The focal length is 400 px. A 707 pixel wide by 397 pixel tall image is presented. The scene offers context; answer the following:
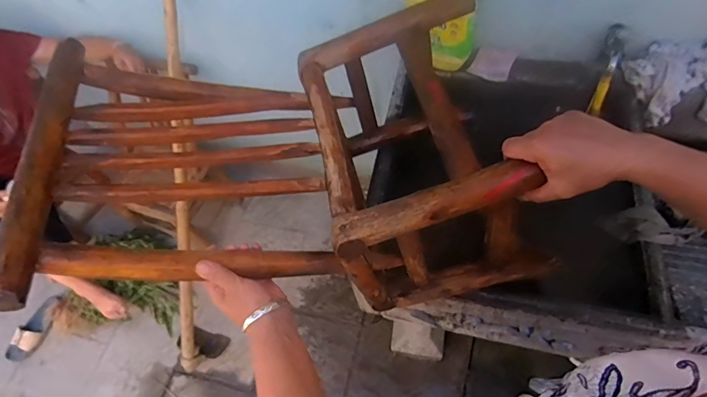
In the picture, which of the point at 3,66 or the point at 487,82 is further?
the point at 3,66

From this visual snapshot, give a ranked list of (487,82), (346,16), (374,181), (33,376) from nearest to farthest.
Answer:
1. (374,181)
2. (487,82)
3. (346,16)
4. (33,376)

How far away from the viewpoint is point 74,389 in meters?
1.459

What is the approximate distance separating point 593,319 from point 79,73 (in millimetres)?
845

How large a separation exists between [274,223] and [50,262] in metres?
1.296

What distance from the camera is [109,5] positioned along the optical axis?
4.126ft

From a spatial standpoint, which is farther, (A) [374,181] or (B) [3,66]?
(B) [3,66]

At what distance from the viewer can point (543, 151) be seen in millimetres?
415

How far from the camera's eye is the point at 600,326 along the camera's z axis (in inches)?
25.39

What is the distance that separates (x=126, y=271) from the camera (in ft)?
1.438

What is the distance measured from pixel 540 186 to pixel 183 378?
139.1 cm

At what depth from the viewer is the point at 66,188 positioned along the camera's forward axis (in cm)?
45.3

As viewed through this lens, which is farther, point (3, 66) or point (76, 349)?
point (76, 349)

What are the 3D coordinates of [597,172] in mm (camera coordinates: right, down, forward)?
(237, -25, 399)

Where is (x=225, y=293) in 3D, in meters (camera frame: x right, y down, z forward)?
(-0.148, 0.109, 0.464)

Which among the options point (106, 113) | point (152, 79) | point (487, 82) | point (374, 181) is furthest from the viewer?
point (487, 82)

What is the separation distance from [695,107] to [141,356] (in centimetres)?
177.0

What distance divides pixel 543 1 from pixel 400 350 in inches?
41.61

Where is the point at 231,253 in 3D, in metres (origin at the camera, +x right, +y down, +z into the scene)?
(-0.151, 0.067, 0.495)

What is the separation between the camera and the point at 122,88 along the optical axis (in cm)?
59.5

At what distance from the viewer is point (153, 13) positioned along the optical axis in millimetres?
1241

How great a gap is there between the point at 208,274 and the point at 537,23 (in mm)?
956

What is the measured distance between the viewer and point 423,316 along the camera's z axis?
778 mm
